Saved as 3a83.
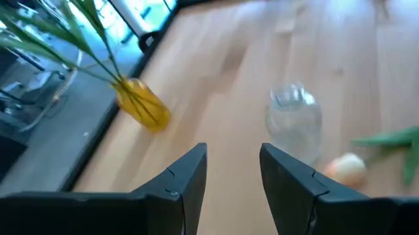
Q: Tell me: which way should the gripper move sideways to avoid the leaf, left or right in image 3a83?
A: left
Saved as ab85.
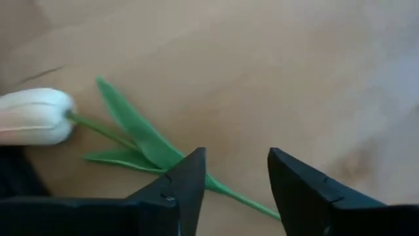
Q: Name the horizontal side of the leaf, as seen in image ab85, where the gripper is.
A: right
